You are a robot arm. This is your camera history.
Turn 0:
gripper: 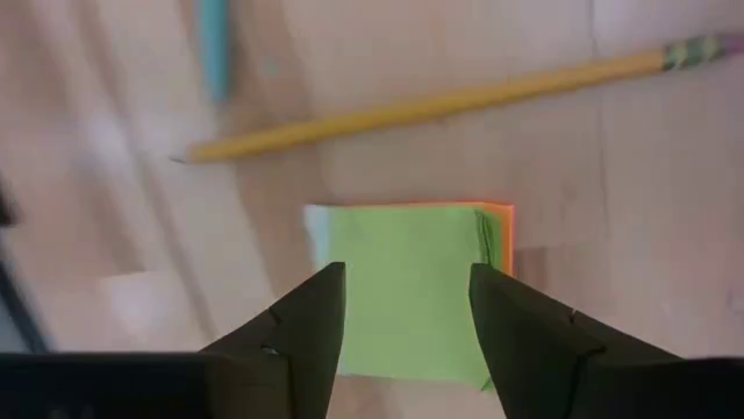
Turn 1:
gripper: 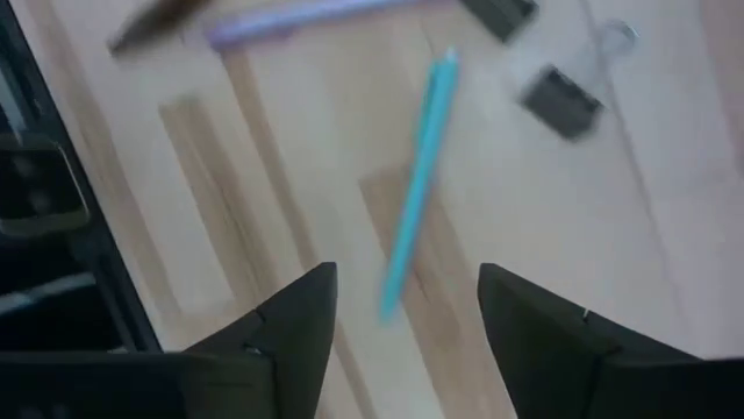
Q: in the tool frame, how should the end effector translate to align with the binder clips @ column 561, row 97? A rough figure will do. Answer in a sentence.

The sideways and vertical offset from the gripper's axis to the binder clips @ column 561, row 97 is 8 cm right and 4 cm up.

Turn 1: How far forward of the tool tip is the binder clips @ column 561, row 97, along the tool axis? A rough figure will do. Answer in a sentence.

Along where the gripper points, the separation between its tips and the binder clips @ column 561, row 97 is 9 cm.

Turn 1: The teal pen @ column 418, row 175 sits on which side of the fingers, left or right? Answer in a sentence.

To line up with the teal pen @ column 418, row 175, the gripper must shift right.

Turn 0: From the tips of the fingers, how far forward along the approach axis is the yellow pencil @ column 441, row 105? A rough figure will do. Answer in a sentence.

Depth-wise, along the approach, the yellow pencil @ column 441, row 105 lies in front of the fingers by 3 cm.

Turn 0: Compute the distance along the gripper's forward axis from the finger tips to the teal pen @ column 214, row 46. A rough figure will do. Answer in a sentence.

The teal pen @ column 214, row 46 lies ahead of the gripper tips, along the gripper axis, by 5 cm.

